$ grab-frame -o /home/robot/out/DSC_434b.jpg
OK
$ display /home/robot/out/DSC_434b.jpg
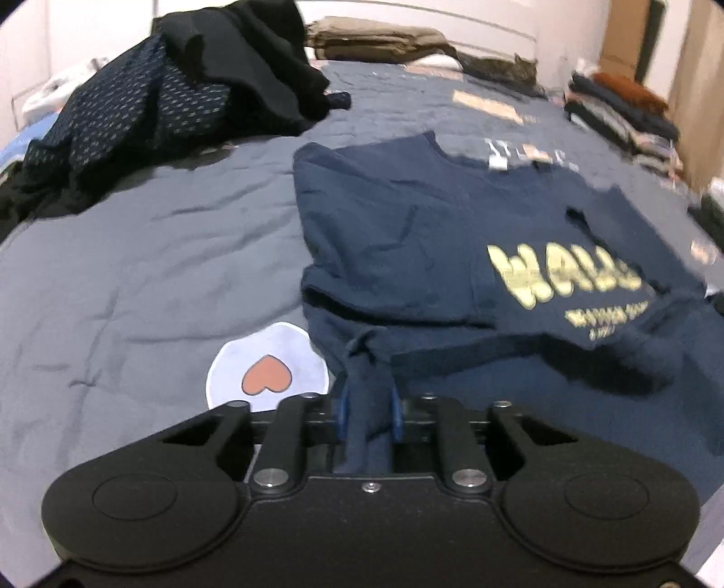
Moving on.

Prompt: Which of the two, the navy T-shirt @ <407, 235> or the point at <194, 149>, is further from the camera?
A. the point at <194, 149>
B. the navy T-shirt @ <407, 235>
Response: A. the point at <194, 149>

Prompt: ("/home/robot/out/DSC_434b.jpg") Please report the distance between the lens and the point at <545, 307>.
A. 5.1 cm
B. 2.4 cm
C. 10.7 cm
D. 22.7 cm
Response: D. 22.7 cm

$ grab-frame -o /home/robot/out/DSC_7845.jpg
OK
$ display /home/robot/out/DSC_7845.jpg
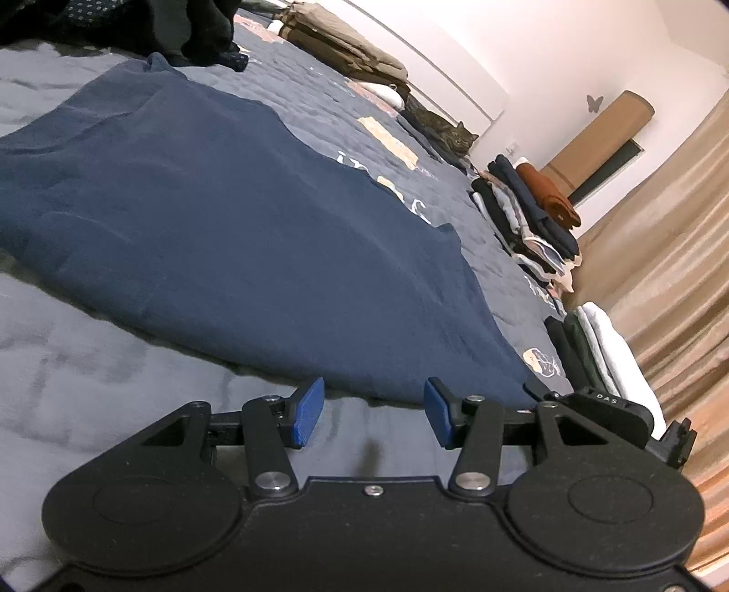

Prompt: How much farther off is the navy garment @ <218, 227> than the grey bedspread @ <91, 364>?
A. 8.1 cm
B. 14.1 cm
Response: A. 8.1 cm

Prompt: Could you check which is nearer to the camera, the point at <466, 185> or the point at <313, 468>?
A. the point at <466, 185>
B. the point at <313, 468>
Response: B. the point at <313, 468>

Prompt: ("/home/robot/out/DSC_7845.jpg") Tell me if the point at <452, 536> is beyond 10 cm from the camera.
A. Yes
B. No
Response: B. No

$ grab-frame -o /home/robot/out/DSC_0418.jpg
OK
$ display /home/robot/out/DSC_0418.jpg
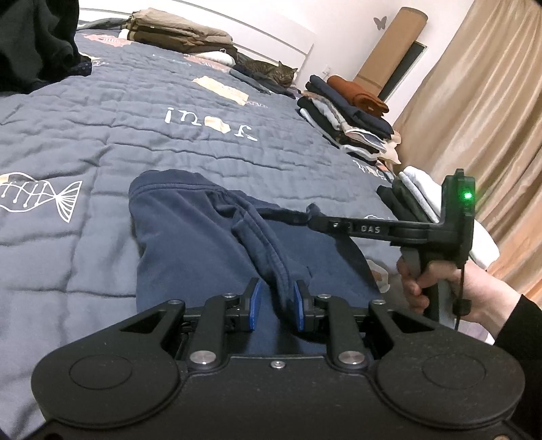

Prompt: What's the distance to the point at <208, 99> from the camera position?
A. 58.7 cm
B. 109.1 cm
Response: A. 58.7 cm

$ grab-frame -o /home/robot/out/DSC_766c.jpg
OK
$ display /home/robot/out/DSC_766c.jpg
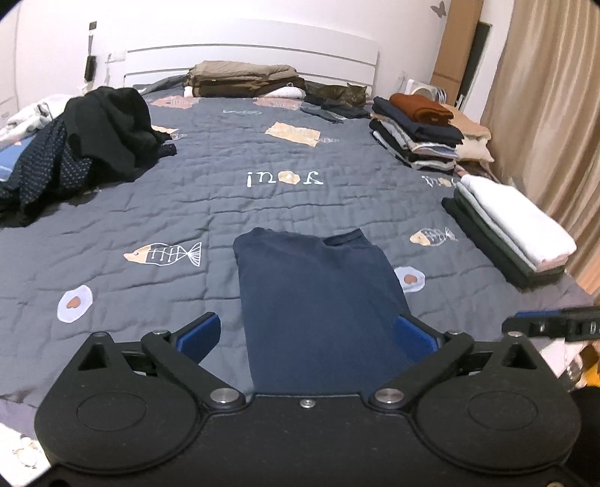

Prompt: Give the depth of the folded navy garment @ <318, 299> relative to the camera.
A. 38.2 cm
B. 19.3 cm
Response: A. 38.2 cm

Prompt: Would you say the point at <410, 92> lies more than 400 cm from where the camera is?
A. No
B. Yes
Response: A. No

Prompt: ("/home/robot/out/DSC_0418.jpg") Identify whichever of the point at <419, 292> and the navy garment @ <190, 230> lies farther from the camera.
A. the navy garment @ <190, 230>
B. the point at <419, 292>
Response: B. the point at <419, 292>

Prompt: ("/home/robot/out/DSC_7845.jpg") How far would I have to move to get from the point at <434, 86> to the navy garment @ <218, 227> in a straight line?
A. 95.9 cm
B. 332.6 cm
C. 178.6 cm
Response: C. 178.6 cm

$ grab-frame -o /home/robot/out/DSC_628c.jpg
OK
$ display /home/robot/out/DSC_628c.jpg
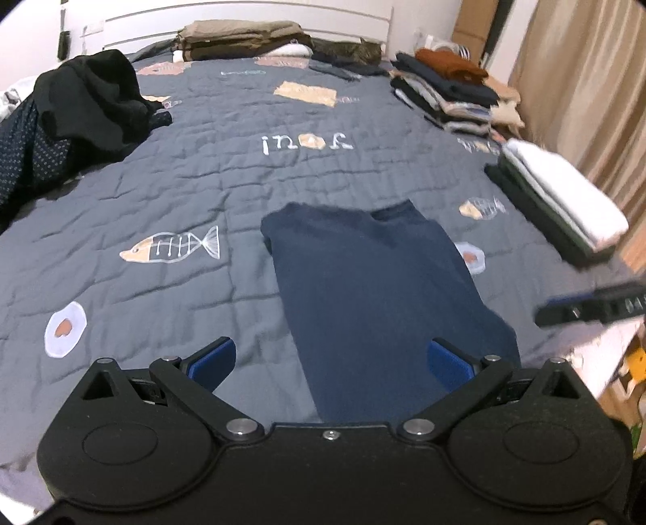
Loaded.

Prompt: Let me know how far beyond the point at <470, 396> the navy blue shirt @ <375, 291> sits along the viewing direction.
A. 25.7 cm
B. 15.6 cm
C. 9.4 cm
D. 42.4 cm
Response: A. 25.7 cm

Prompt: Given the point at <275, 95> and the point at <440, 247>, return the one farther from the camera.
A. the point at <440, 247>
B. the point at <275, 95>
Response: B. the point at <275, 95>

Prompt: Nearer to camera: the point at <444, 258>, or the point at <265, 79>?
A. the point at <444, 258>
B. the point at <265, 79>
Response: A. the point at <444, 258>

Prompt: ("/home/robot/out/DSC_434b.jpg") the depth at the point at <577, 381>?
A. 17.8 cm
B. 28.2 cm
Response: A. 17.8 cm

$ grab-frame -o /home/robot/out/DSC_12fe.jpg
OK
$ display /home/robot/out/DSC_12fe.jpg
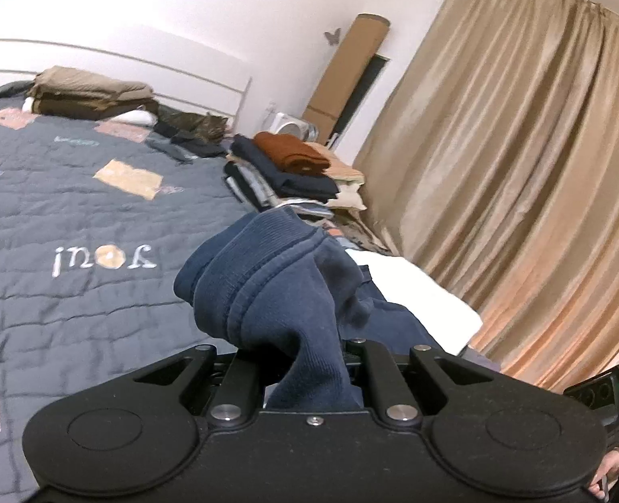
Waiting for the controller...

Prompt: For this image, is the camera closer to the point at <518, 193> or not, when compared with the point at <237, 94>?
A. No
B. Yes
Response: B. Yes

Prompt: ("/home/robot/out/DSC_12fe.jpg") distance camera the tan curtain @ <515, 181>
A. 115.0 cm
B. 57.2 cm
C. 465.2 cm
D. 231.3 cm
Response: A. 115.0 cm

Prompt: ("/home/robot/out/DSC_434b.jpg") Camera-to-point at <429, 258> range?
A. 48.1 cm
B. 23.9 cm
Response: B. 23.9 cm

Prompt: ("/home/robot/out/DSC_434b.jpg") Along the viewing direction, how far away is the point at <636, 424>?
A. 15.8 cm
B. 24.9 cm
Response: A. 15.8 cm

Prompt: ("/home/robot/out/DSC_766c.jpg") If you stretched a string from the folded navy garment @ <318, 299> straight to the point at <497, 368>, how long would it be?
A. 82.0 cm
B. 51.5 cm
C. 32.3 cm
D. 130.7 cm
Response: C. 32.3 cm

